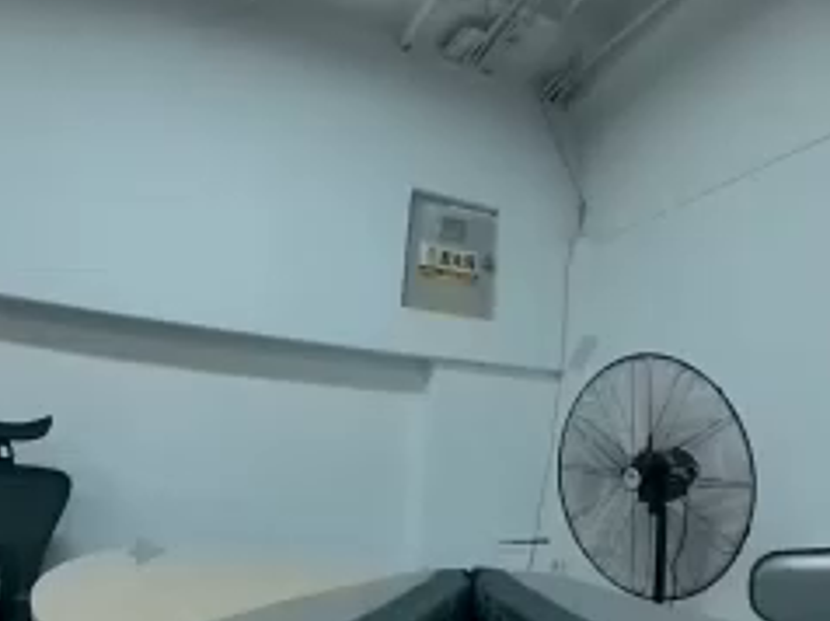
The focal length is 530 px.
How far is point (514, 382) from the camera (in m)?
2.771
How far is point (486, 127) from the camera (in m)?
3.038
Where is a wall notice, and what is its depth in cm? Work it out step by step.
Location: (451, 256)
Edge pixels: (446, 317), (456, 199)
Span in the image = √((456 − 446)² + (317 − 199)²) = 118 px
Real span ≈ 64.9 cm
Depth = focal length × real span / span in the image = 530 × 64.9 / 118 = 291.5 cm
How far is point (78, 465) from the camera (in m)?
1.858
